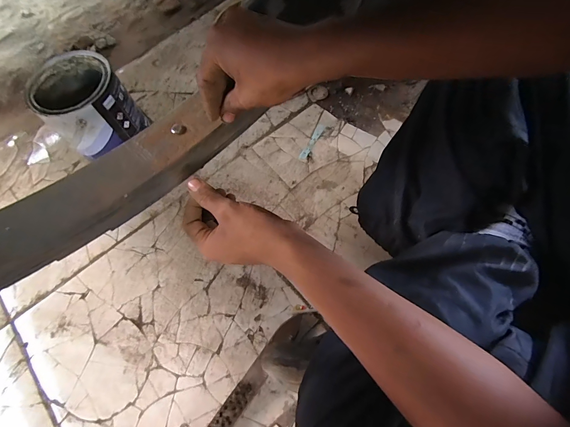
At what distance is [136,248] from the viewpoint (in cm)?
57.8

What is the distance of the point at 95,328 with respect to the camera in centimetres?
52.5

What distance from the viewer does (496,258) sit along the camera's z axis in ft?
1.24

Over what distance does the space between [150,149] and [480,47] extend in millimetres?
329

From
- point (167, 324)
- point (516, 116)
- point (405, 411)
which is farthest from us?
point (167, 324)

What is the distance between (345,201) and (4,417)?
0.62 m

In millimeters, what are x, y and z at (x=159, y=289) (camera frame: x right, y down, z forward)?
(-212, 129, 544)

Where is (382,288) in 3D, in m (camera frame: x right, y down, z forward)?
(0.088, 0.068, 0.291)

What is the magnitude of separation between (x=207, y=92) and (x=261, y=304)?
1.106 feet

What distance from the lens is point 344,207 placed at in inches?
22.83

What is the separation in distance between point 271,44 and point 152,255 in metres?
0.43

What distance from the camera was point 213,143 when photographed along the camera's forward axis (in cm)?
37.8

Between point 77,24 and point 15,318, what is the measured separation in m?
0.70

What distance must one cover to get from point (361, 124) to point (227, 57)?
43.2cm

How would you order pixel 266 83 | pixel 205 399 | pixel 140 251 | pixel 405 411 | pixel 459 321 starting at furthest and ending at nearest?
pixel 140 251 > pixel 205 399 > pixel 459 321 > pixel 266 83 > pixel 405 411

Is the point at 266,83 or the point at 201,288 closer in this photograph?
the point at 266,83

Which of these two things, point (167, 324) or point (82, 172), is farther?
point (167, 324)

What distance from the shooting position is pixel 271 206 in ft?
1.94

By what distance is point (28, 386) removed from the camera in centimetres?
48.9

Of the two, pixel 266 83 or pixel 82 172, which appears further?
pixel 82 172

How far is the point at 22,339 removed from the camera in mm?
521

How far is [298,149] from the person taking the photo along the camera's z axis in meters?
0.65

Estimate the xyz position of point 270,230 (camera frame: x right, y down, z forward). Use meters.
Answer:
(-0.014, 0.016, 0.300)
